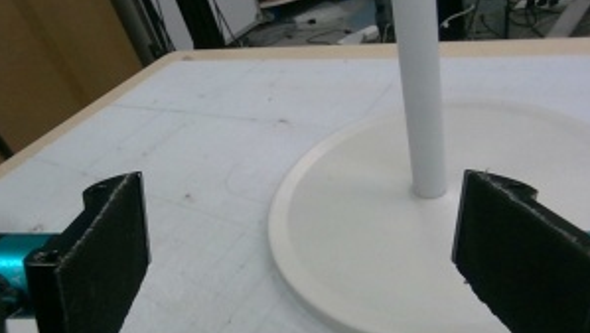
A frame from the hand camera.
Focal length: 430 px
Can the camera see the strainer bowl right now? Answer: No
